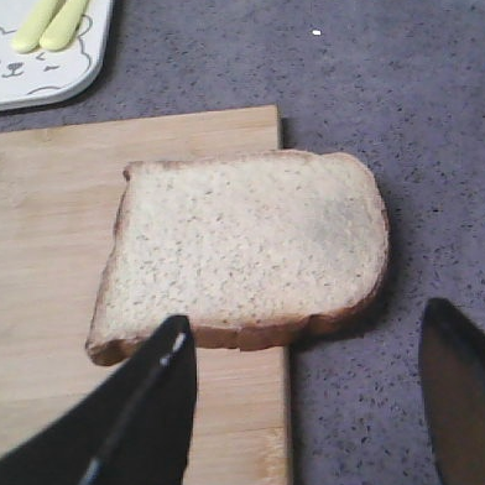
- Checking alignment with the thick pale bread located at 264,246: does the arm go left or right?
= left
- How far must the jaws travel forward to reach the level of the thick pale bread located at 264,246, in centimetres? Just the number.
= 16.9
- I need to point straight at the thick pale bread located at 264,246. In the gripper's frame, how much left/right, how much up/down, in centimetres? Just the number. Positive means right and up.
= (-2.2, -6.1)
